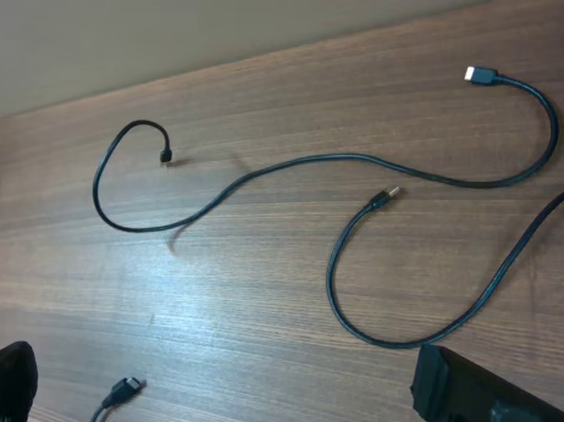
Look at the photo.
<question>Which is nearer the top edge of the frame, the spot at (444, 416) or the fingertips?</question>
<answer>The fingertips are closer to the top edge than the spot at (444, 416).</answer>
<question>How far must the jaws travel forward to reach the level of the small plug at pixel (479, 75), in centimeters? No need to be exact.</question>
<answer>Still 36 centimeters.</answer>
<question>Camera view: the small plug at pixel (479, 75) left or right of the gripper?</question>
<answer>Hmm, right.</answer>
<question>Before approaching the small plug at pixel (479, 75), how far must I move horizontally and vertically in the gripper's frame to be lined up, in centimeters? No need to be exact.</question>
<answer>It's 25 centimeters to the right and 4 centimeters up.</answer>
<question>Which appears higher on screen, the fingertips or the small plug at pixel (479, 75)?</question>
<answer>The small plug at pixel (479, 75) is higher in the frame.</answer>
